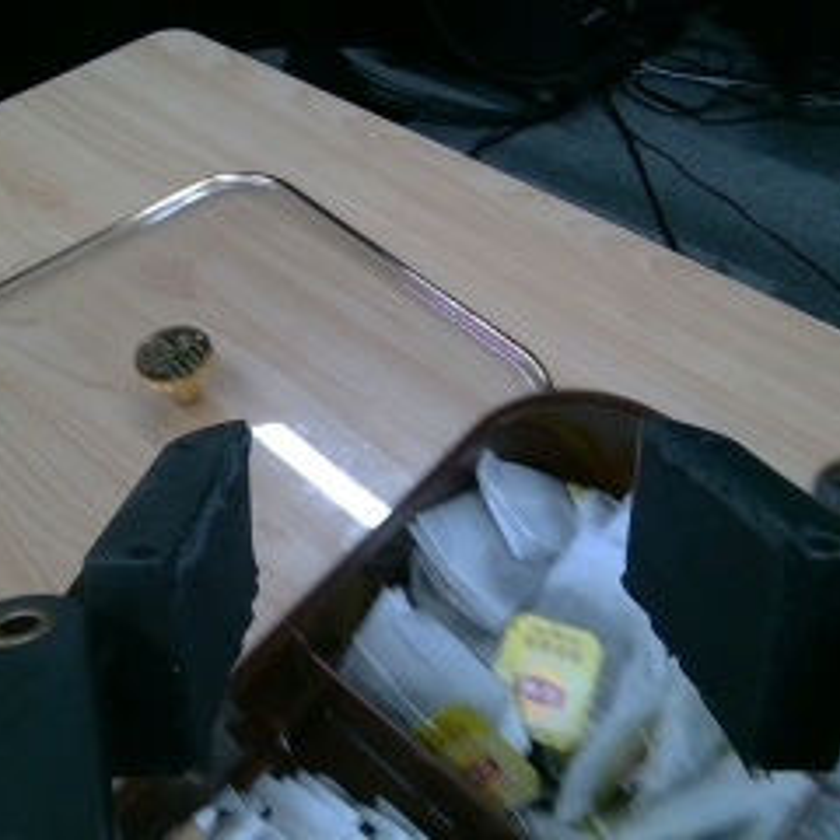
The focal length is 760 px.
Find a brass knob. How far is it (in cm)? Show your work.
Position in the image: (173, 355)
Endpoints: (138, 364), (211, 364)
Apparent span = 211 - 138 = 73 px
Real span: about 3.1 cm
Distance from the camera = focal length * real span / apparent span = 760 * 3.1 / 73 = 32.3 cm
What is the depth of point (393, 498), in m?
0.30
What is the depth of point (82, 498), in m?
0.31
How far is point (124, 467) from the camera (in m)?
0.32
